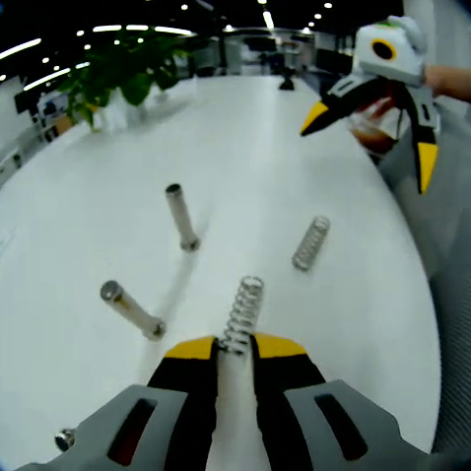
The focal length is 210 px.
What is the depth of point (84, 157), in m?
0.362
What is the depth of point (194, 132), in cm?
35.4
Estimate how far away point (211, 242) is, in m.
0.174
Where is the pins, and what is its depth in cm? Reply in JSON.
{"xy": [131, 310], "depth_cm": 9.4}
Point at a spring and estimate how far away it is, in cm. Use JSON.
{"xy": [242, 311], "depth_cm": 13.3}
